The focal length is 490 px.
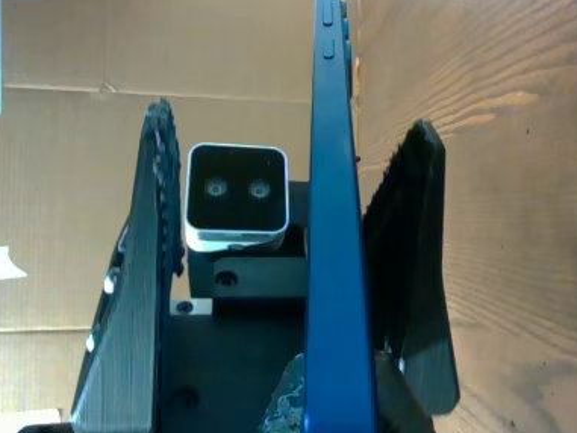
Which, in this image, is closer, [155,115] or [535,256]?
[155,115]

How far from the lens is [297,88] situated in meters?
0.820

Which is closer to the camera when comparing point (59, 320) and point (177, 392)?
point (177, 392)

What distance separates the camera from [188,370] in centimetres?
14.1

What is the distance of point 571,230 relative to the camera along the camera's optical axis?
1.018ft

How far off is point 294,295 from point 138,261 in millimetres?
68

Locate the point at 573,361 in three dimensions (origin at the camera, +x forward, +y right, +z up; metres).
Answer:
(0.306, 0.186, -0.095)

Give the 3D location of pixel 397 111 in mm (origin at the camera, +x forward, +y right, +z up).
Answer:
(674, 152, 146)

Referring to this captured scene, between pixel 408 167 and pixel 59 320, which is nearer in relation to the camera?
pixel 408 167

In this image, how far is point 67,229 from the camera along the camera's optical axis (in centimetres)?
75.6

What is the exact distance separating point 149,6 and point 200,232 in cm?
72.7

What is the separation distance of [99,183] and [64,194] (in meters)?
0.051

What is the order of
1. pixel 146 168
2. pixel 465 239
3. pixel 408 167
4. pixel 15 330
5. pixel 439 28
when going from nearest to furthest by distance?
pixel 146 168
pixel 408 167
pixel 465 239
pixel 439 28
pixel 15 330

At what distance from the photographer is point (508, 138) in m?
0.389

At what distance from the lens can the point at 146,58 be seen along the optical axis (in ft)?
2.591

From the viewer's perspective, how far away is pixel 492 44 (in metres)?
0.419

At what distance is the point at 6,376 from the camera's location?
0.737 meters

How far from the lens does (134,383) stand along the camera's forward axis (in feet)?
0.375

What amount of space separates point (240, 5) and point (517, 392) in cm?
70.7

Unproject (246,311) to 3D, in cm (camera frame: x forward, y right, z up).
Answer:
(16.5, -1.4, -3.1)

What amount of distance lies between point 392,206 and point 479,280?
0.332m

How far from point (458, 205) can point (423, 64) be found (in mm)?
202

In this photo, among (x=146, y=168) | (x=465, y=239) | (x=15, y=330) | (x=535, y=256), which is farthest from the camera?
(x=15, y=330)
